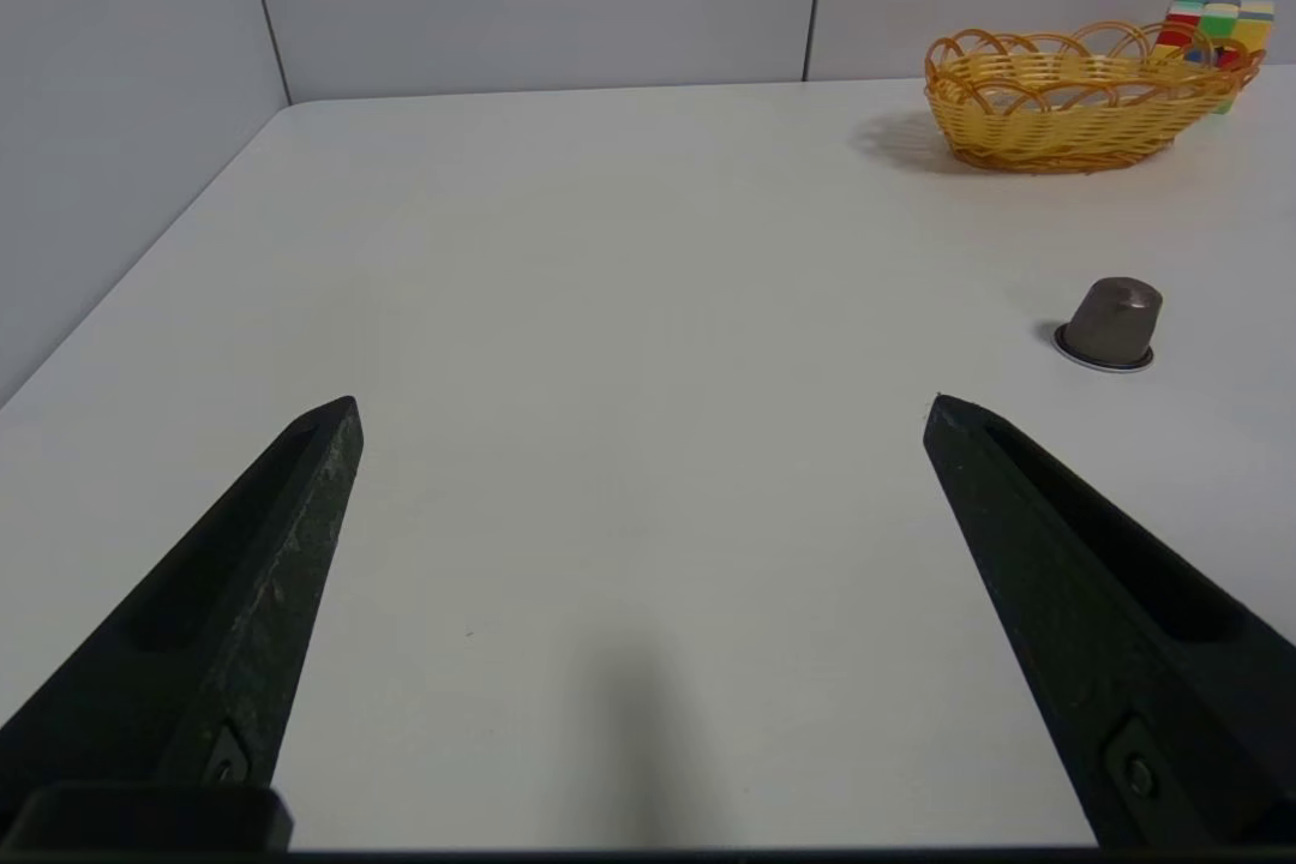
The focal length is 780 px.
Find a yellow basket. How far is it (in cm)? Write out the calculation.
Position in the image: (1045, 106)
Edges: (931, 106), (1240, 89)
Span in pixels = sqrt((1240 - 931)^2 + (106 - 89)^2) = 309 px
Physical span: about 16.4 cm
Distance = focal length * physical span / span in pixels = 780 * 16.4 / 309 = 41.4 cm
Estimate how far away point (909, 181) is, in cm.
44.2
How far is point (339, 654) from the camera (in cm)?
22.5
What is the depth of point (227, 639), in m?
0.07
